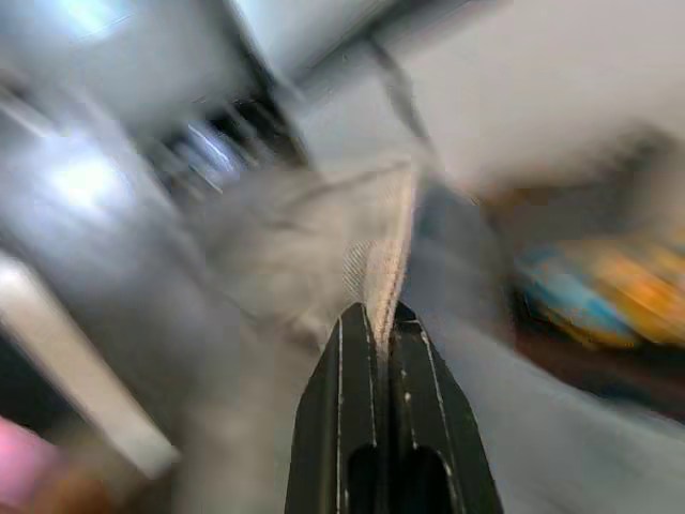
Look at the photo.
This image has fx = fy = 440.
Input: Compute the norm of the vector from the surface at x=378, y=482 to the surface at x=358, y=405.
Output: 12 mm
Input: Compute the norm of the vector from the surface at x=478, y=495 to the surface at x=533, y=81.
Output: 911 mm
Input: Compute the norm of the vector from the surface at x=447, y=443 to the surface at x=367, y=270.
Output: 48 mm
